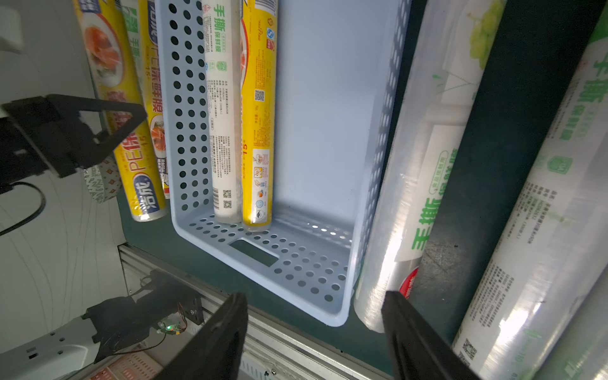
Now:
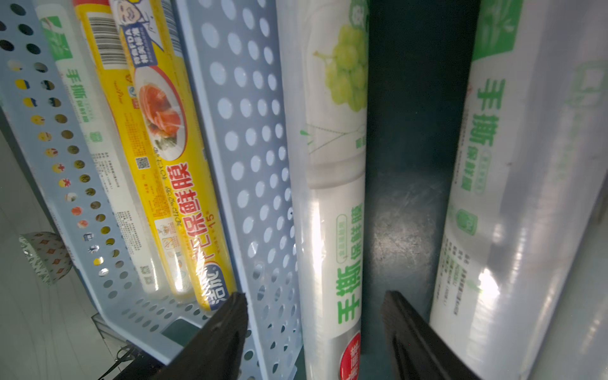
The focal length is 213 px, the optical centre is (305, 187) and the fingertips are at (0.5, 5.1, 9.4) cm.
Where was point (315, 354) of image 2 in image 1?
[378, 274]
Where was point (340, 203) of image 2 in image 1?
[448, 141]
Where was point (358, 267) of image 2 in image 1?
[439, 204]
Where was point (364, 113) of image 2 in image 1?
[482, 73]
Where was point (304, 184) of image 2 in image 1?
[420, 120]
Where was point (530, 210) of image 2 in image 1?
out of view
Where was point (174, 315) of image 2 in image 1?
[236, 236]
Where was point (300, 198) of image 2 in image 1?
[409, 133]
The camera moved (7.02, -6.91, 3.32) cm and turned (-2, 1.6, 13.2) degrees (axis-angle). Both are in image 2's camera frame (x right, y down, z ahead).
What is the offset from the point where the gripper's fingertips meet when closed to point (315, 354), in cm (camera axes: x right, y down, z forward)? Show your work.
Match in image 1: (378, 274)
Lens distortion: small
Corrected for the turn = (378, 274) rotated by (2, -1.6, -13.2) degrees = (387, 247)
Shift in y = 247 - 354 = -107 px
Pixels from centre = 247 - 187 = 60 px
Depth = (focal length * move down - pixels from centre * move ahead) / shift = (213 * (-6.91) - 60 * 3.32) / (-107) = (-1471.83 - 199.2) / (-107) = -1671.03 / (-107) = 15.6 cm
Right of the camera ≈ 0.7 cm
Down from the camera ≈ 11.4 cm
Offset = (right, down, depth) - fingertips = (0.7, 11.4, 15.6) - (0.5, 5.1, 9.4) = (0.2, 6.3, 6.2) cm
Between the fingers? no
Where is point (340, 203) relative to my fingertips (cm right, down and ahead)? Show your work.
Match in image 1: (448, 141)
Lens distortion: small
Corrected for the turn = (448, 141) rotated by (2, -1.6, -13.2) degrees = (426, 103)
Shift in y = 103 - 203 = -100 px
Pixels from centre = 103 - 187 = -84 px
Depth = (focal length * move down - pixels from centre * move ahead) / shift = (213 * (-6.91) - (-84) * 3.32) / (-100) = (-1471.83 - (-278.88)) / (-100) = -1192.95 / (-100) = 11.9 cm
Right of the camera = (x - centre x) * depth / focal length = (340 - 305) * 11.9 / 213 = 2.0 cm
Down from the camera = (y - centre y) * depth / focal length = (203 - 187) * 11.9 / 213 = 0.9 cm
Offset = (right, down, depth) - fingertips = (2.0, 0.9, 11.9) - (0.5, 5.1, 9.4) = (1.5, -4.2, 2.5) cm
Between the fingers? no
